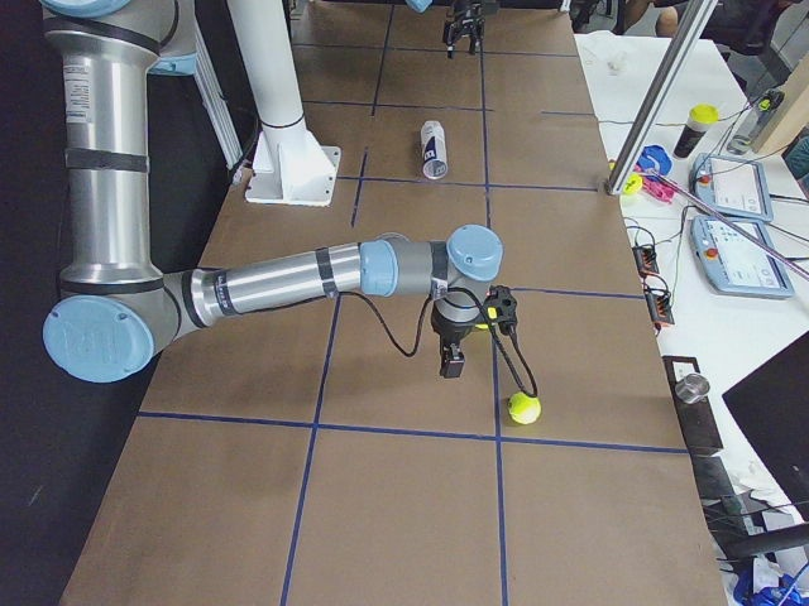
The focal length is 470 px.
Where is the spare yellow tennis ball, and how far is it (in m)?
(632, 184), 1.553 m
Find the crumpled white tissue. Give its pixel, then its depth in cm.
(608, 53), 210.3 cm
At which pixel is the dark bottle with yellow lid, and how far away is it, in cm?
(700, 116), 155.7 cm
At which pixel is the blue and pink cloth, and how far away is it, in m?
(656, 158), 1.676 m
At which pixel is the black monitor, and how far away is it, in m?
(771, 402), 0.881 m
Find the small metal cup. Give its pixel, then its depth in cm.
(690, 389), 107.4 cm
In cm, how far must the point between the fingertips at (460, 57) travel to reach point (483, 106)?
26.3
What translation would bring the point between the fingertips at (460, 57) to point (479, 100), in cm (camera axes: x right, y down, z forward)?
10.0, 3.1, 25.0
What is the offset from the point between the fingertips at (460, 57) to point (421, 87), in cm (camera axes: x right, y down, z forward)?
-11.2, -3.9, 30.2
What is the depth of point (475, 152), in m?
1.56
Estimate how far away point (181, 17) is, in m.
0.63
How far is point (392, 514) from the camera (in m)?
0.92
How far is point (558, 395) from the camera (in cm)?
106.0
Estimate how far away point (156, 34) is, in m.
0.56
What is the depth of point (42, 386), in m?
0.86
